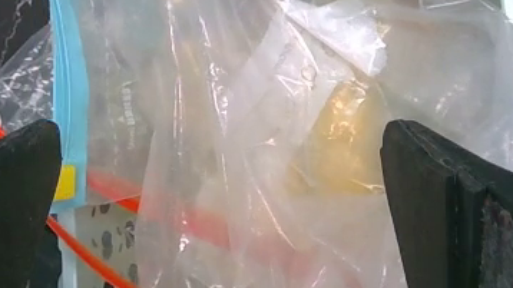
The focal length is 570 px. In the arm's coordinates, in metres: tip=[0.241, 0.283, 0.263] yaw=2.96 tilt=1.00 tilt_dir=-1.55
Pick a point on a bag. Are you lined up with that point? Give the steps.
Bag: pixel (265, 78)
Going straight down, the gripper lands at: (292, 125)
Error right in the image ≈ -0.010 m
Error up in the image ≈ 0.021 m
Image right, in the arm's axes = (cos(yaw), sin(yaw)) = (cos(2.96), sin(2.96)) = (-0.984, 0.181)
Image up, in the arm's axes = (-sin(yaw), cos(yaw)) = (-0.181, -0.984)
Move = error right * image right + error up * image up = -0.010 * (-0.984, 0.181) + 0.021 * (-0.181, -0.984) = (0.006, -0.022) m
New position = tip + move = (0.241, 0.283) + (0.006, -0.022) = (0.247, 0.261) m
Length of the move = sqrt(0.006^2 + (-0.022)^2) = 0.023 m
Lined up (within 0.02 m)? 0.023 >= 0.02, so no
